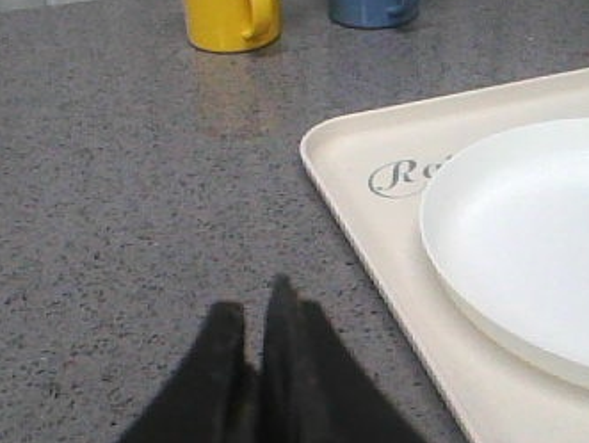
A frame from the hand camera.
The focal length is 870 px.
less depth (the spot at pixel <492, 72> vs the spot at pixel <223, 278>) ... the spot at pixel <223, 278>
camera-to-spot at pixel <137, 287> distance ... 384 mm
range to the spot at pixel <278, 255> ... 399 mm
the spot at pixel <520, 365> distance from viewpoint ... 334 mm
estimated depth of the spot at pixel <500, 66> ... 556 mm
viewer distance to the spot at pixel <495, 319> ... 328 mm
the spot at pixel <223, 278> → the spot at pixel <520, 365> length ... 130 mm
